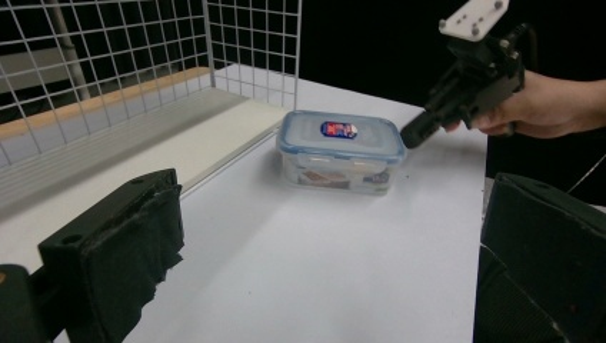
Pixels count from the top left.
closer to camera: pixel <16, 59> or pixel <420, 300>?
Answer: Pixel <420, 300>
Which is closer to the camera if you compare pixel <535, 216> and pixel <380, 139>?
Answer: Pixel <535, 216>
Pixel <16, 59> to pixel <535, 216>, how far? Roughly is fine.
Answer: Around 100 centimetres
